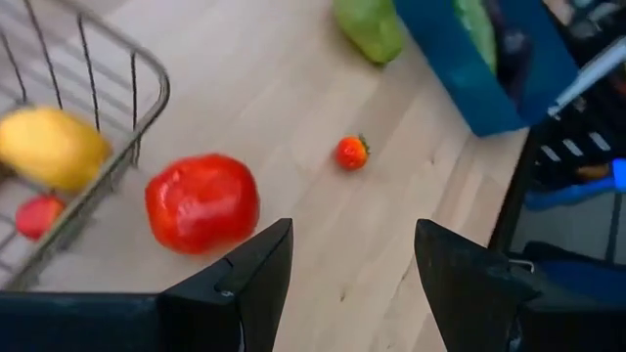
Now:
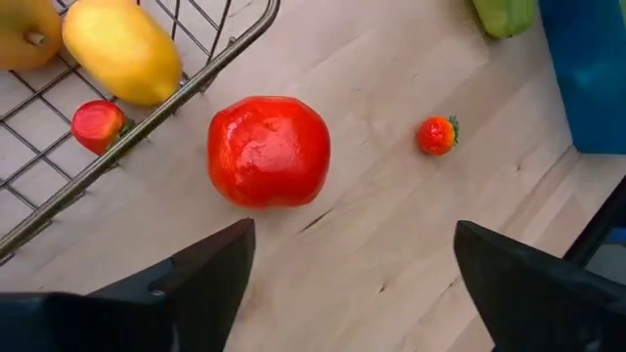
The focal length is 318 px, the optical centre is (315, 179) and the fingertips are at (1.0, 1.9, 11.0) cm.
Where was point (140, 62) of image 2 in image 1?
[69, 154]
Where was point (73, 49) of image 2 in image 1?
[6, 157]
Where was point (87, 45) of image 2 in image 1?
[19, 150]
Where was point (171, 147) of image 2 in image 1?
[117, 218]
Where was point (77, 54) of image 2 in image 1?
[10, 160]
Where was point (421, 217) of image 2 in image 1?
[359, 225]
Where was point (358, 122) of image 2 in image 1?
[281, 160]
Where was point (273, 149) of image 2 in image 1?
[205, 200]
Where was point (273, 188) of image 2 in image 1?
[213, 232]
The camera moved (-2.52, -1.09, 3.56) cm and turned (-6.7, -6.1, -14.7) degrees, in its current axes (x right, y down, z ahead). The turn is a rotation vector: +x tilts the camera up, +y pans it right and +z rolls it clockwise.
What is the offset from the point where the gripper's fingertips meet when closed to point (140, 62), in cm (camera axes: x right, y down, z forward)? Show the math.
Match in image 1: (69, 154)
Lens distortion: small
Without the rotation = (69, 154) rotated by (6.7, 6.1, 14.7) degrees = (131, 64)
Disparity in x = 131 - 140 = -9 px, too small to triangulate
Depth ~ 17.0 cm
Right of the camera ~ -9.5 cm
Down from the camera ~ -6.4 cm
Offset = (right, down, depth) - fingertips = (-9.5, -6.4, 17.0) - (1.0, 1.9, 11.0) = (-10.5, -8.3, 6.0) cm
Between the fingers? no
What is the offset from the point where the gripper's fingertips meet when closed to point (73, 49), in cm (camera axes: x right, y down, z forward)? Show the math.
Match in image 1: (6, 157)
Lens distortion: small
Without the rotation = (6, 157) rotated by (6.7, 6.1, 14.7) degrees = (77, 54)
Disparity in y = 54 - 49 = 5 px, too small to triangulate
Depth ~ 16.9 cm
Right of the camera ~ -13.1 cm
Down from the camera ~ -7.0 cm
Offset = (right, down, depth) - fingertips = (-13.1, -7.0, 16.9) - (1.0, 1.9, 11.0) = (-14.1, -8.9, 5.9) cm
Between the fingers? no
